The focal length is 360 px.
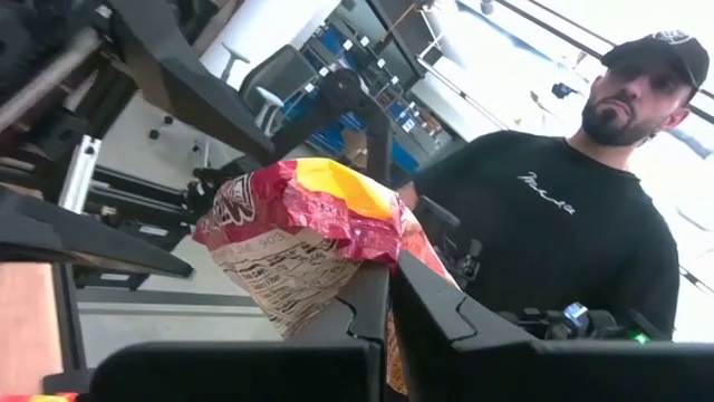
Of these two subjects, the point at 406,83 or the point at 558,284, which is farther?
the point at 406,83

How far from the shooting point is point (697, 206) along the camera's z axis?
10.650 feet

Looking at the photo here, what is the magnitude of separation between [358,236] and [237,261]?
4.0 centimetres

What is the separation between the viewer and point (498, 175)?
0.87 m

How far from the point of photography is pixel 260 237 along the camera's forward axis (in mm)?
105

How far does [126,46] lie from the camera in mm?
142

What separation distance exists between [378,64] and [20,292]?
5.23m

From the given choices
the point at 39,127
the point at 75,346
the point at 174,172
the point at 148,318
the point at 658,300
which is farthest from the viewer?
the point at 174,172

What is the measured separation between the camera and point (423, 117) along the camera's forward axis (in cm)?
543.0

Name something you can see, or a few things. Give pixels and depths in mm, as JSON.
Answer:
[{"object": "packet", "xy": [301, 240], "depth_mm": 101}]

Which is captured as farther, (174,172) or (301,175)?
(174,172)

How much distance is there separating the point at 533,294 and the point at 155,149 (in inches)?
104.67

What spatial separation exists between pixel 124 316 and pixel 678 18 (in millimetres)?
3383

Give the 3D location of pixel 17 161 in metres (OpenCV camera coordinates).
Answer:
(-0.464, -0.058, 0.486)

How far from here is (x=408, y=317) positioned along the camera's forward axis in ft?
0.27

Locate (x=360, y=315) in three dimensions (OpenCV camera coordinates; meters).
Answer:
(0.000, 0.020, 0.067)

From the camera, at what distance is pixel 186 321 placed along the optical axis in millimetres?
1575

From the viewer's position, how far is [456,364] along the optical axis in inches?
2.16
